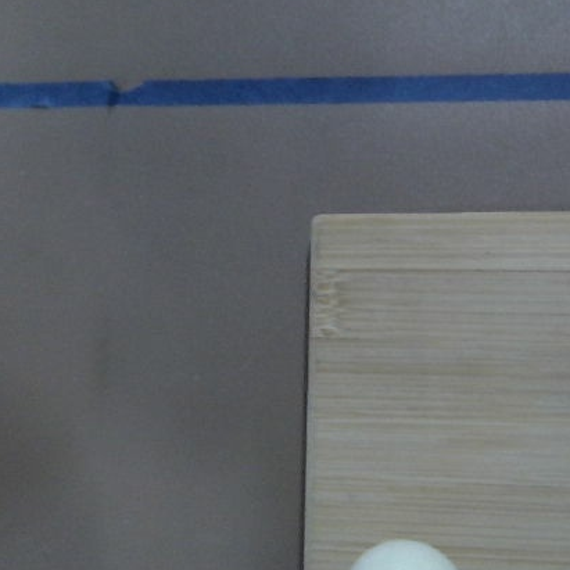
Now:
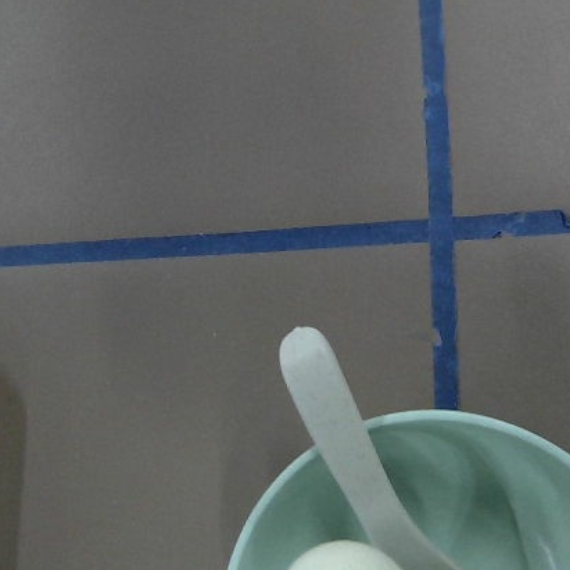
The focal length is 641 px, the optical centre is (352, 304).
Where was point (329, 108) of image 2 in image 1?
out of view
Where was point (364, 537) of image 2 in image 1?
out of view
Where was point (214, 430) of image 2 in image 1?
out of view
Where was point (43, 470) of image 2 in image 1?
out of view
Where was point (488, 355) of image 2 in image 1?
out of view
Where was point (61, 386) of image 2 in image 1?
out of view
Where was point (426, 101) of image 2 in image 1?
out of view
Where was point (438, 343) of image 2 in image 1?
out of view
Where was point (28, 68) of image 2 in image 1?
out of view
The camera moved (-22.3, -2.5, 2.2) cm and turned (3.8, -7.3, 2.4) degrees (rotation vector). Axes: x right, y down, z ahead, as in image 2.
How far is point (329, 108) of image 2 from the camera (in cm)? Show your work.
Same point in image 1: out of view, so can't triangulate
Depth by eye: about 28.1 cm
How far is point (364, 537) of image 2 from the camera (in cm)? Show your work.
Same point in image 1: out of view, so can't triangulate
Depth by eye: about 23.0 cm
